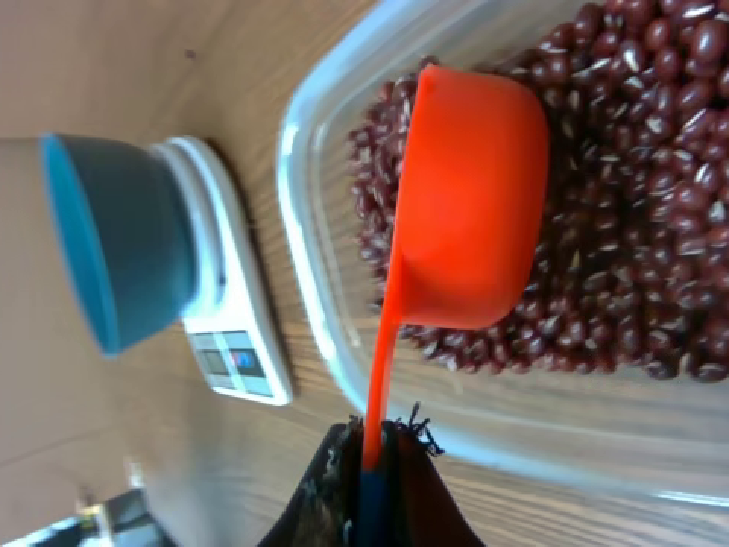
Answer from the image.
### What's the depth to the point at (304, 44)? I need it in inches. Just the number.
10.6

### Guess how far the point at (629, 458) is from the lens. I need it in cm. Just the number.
17.1

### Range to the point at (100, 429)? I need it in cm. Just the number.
108.2

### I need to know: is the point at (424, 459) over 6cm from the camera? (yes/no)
yes

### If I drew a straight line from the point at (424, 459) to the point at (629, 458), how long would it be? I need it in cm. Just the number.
13.2

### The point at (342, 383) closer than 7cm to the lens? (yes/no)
no

